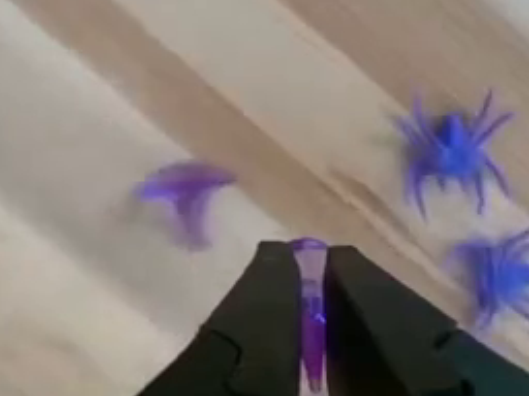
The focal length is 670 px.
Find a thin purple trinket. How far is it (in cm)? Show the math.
Location: (182, 184)
Edge pixels: (142, 181), (205, 207)
Size in the image = sqrt((205 - 142)^2 + (207 - 181)^2) = 68 px
Physical size: about 1.8 cm
Depth = focal length * physical size / size in the image = 670 * 1.8 / 68 = 17.7 cm
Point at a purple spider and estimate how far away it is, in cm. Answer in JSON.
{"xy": [443, 145], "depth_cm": 16.8}
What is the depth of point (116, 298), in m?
0.179
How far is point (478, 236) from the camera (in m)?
0.172
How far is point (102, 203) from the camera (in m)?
0.175
